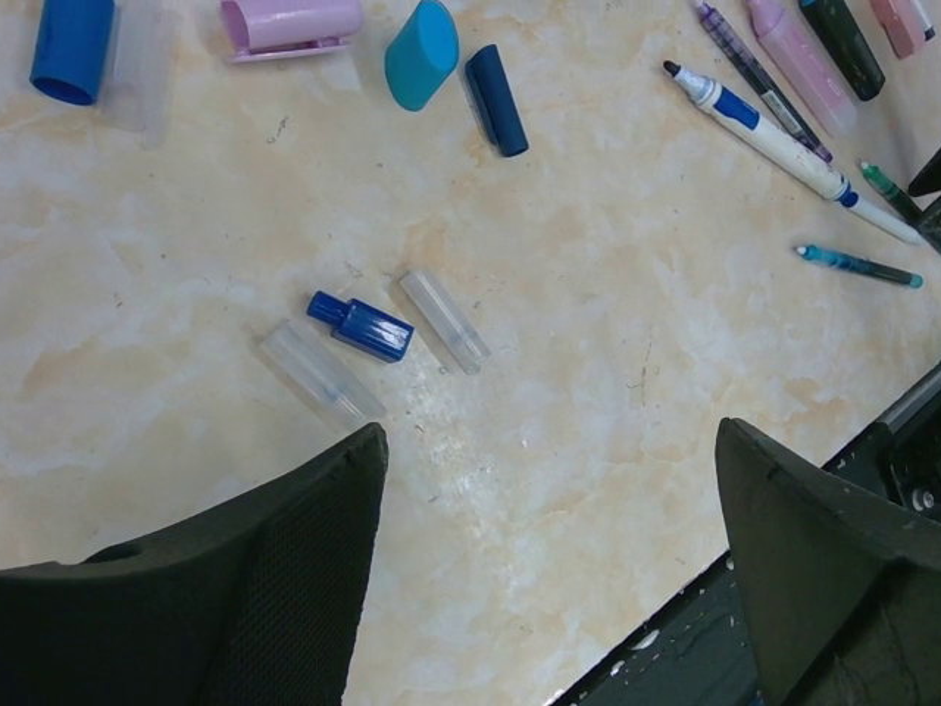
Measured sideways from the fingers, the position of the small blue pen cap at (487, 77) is 27 millimeters to the left.
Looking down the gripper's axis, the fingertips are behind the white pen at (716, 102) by 212 millimeters.
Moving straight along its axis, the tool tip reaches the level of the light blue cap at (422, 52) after 129 millimeters.
